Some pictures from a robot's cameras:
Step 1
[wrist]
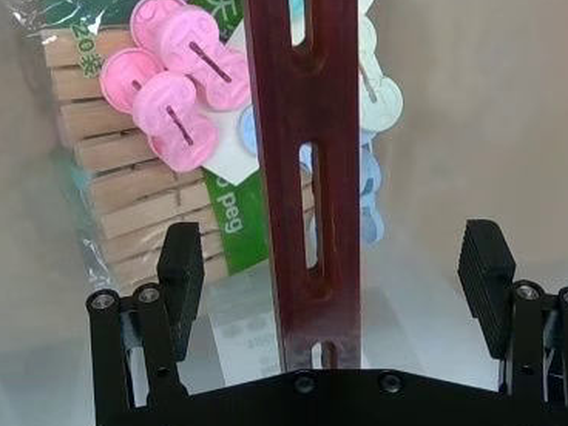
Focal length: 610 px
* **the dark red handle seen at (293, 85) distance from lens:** 10.5 centimeters
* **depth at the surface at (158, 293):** 15.6 centimeters
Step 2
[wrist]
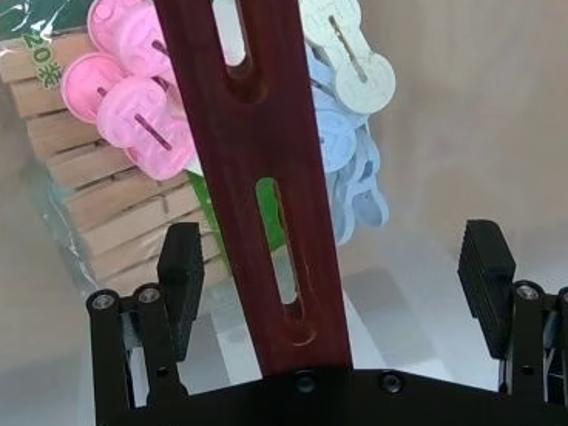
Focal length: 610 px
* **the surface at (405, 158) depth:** 31.6 centimeters
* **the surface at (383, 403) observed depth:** 12.0 centimeters
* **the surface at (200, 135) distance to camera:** 8.8 centimeters
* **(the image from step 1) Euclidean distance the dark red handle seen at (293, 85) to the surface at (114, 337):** 7.9 centimeters
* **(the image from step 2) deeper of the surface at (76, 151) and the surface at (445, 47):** the surface at (445, 47)
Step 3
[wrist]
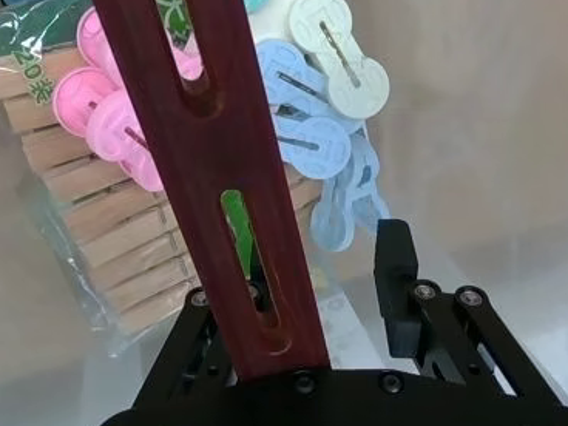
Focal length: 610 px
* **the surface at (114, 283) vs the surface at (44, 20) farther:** the surface at (114, 283)
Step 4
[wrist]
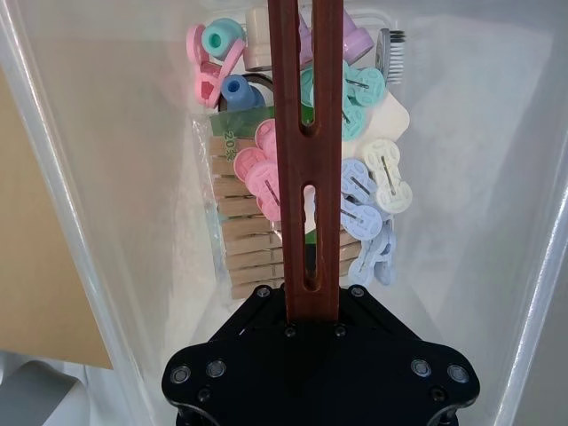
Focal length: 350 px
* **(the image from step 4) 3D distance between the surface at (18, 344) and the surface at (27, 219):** 18.5 centimeters
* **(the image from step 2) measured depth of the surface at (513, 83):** 30.9 centimeters
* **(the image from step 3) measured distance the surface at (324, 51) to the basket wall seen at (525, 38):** 12.0 centimeters
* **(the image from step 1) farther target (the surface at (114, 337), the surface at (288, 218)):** the surface at (114, 337)
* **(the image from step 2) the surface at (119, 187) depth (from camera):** 23.7 centimeters
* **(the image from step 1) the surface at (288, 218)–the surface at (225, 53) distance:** 12.6 centimeters
